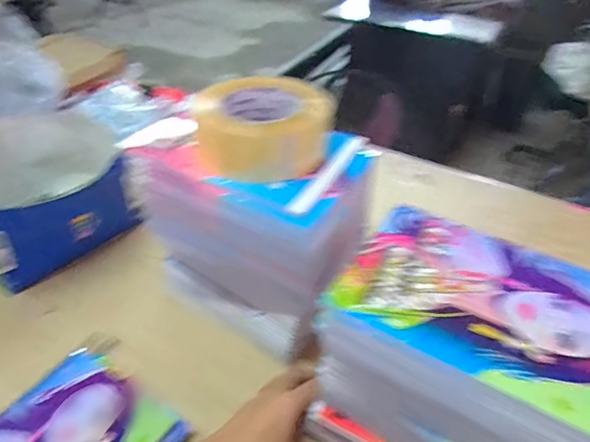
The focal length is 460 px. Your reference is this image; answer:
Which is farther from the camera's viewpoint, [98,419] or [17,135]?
[17,135]

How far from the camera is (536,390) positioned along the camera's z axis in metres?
0.287

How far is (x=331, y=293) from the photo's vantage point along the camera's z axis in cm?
33.7

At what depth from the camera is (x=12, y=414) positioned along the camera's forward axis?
0.462m

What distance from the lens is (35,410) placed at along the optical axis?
46.6 cm

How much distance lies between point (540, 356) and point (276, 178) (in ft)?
0.831

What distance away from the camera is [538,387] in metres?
0.288

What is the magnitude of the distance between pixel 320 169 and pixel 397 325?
0.180 meters

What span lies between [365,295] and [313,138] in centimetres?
16.8

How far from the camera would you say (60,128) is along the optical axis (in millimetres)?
755

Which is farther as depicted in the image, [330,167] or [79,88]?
[79,88]

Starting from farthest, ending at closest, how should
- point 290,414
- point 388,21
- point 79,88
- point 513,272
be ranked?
1. point 388,21
2. point 79,88
3. point 290,414
4. point 513,272

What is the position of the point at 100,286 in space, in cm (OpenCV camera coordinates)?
(-30.2, 10.2, 71.5)

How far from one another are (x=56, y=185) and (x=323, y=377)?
606 millimetres

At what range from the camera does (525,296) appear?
34.6cm

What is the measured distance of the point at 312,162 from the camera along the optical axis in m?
0.440

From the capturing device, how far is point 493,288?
353mm

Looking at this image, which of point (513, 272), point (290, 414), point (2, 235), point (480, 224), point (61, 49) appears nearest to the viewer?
point (513, 272)

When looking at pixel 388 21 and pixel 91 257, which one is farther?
pixel 388 21

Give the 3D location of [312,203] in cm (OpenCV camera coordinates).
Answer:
(1.6, -1.5, 40.6)

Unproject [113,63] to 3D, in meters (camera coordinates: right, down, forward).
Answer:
(-0.472, -0.410, 1.197)

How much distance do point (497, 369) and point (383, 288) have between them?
3.65 inches

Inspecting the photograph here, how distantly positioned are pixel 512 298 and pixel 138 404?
1.216 feet
